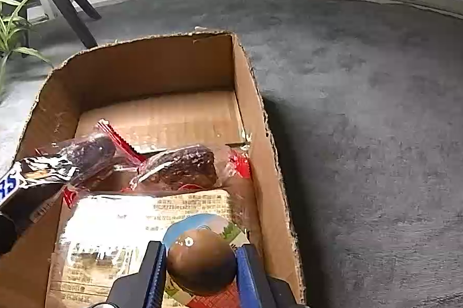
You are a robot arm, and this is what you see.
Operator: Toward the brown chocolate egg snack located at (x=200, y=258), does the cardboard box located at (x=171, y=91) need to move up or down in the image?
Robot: down
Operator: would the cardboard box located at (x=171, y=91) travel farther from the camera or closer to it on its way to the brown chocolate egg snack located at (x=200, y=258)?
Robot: closer
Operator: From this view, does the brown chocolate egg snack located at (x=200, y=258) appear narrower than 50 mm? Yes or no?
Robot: yes
